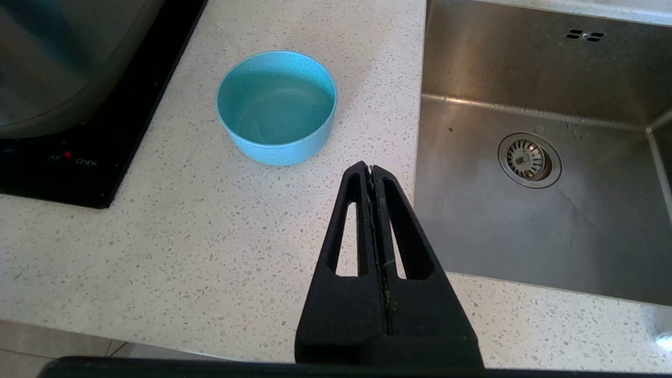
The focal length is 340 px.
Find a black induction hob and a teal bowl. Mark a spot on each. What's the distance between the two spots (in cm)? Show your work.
Black induction hob: pixel (64, 167), depth: about 32.3 cm
Teal bowl: pixel (276, 92), depth: about 34.7 cm
Gap in the image plane: about 21.4 cm
Depth gap = 34.7 - 32.3 = 2.4 cm
Distance = sqrt(gap in the image plane^2 + depth gap^2) = sqrt(21.4^2 + 2.4^2) = 21.5 cm
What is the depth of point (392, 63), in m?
0.38
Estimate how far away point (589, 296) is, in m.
0.29
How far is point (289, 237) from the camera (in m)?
0.30
